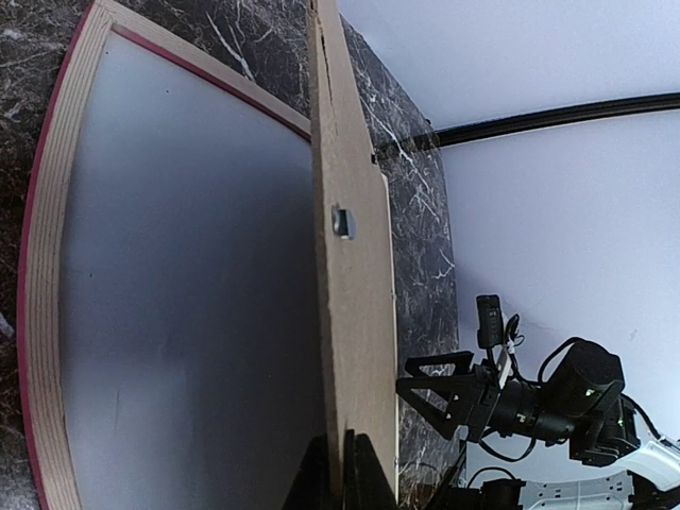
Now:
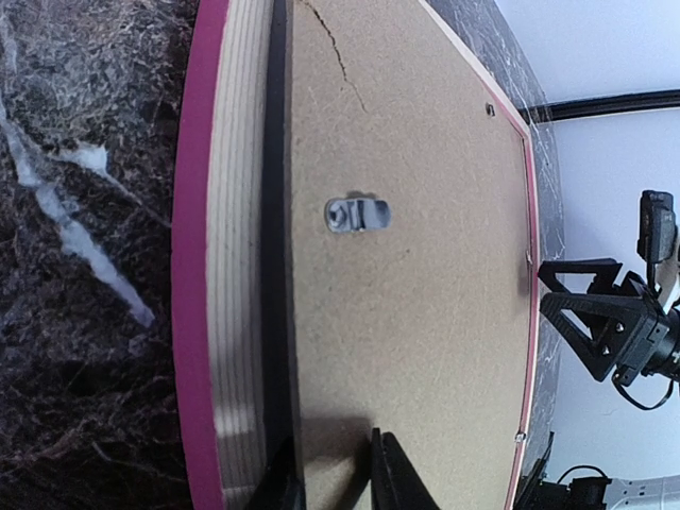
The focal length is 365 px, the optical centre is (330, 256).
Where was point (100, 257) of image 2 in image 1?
out of view
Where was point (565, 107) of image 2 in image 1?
[451, 133]
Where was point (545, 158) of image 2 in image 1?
[422, 184]
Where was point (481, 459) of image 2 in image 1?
hidden
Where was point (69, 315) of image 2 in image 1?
out of view
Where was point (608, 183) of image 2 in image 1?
[495, 201]
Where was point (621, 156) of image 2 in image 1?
[507, 175]
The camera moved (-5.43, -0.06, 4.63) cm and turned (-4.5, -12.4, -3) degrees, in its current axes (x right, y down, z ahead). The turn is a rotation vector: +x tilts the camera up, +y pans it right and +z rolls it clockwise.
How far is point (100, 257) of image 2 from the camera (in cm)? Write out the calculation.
In image 1: out of view, so can't triangulate
Estimated depth ≈ 7.1 cm
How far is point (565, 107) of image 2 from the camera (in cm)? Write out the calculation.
In image 1: (451, 133)
Lens distortion: too large to triangulate
Estimated depth ≈ 66.1 cm
